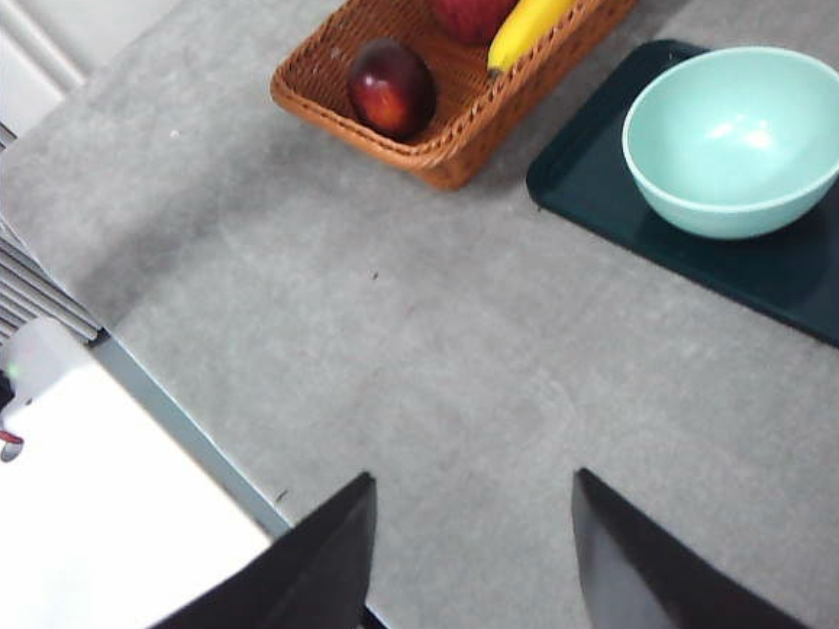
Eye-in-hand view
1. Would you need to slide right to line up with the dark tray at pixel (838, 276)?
yes
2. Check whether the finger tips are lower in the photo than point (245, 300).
yes
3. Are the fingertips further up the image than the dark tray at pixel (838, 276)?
no
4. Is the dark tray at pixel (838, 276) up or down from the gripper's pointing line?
down
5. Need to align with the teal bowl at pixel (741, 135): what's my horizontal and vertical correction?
right 0.166 m, up 0.041 m
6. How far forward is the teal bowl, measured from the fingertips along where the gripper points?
around 0.318 m
